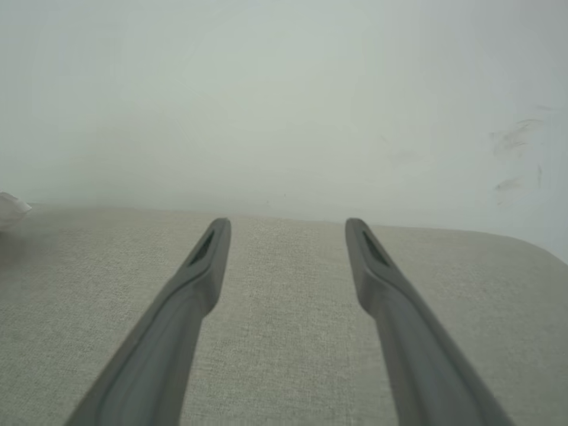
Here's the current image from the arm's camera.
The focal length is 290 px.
The camera's distance to the point at (343, 275) is greater than its distance to the point at (379, 394) by 11cm.
Between the point at (554, 263) and the point at (45, 108), the one that lies farther from the camera is the point at (45, 108).
A string stretched from the point at (267, 364) to the point at (98, 294) would measure 19cm.
Between the point at (267, 364) and the point at (253, 232), the one lying at greater depth is the point at (253, 232).
Measured point to point, the point at (379, 394) and the point at (554, 263) are 34cm apart.
Along the camera's viewing axis, the point at (98, 294) is 29cm out.
Taking depth into account, the point at (45, 108) and the point at (253, 232) are 54cm apart.
